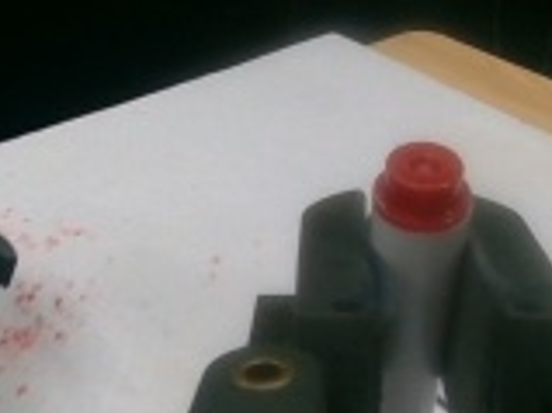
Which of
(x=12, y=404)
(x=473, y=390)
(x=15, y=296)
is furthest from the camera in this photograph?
(x=15, y=296)

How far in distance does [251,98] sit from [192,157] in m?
0.082

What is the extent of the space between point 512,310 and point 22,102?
0.905 meters

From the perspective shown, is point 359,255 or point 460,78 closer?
point 359,255

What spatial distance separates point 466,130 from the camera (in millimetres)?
472

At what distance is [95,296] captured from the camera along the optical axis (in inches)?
14.35

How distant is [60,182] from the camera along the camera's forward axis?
454 mm

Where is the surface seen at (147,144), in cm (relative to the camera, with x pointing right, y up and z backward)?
(-7.9, 3.9, -48.3)

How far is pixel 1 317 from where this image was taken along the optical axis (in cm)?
35.7

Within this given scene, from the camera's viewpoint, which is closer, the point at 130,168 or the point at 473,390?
the point at 473,390

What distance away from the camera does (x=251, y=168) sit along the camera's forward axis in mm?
452

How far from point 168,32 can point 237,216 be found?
0.640 metres

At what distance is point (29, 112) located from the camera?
922 mm

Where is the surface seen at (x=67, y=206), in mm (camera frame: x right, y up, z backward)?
(-114, 0, -430)

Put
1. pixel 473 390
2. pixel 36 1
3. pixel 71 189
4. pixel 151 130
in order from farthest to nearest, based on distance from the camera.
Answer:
1. pixel 36 1
2. pixel 151 130
3. pixel 71 189
4. pixel 473 390

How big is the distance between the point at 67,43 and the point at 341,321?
900 millimetres

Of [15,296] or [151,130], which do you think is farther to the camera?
[151,130]

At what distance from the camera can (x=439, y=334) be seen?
0.092m

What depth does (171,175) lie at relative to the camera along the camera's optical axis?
1.478 feet

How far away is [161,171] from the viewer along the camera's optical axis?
0.456 m

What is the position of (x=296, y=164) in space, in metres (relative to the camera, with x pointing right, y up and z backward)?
(0.014, 0.025, -0.451)

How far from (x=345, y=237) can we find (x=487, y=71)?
52.5 cm

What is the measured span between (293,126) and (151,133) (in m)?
0.091
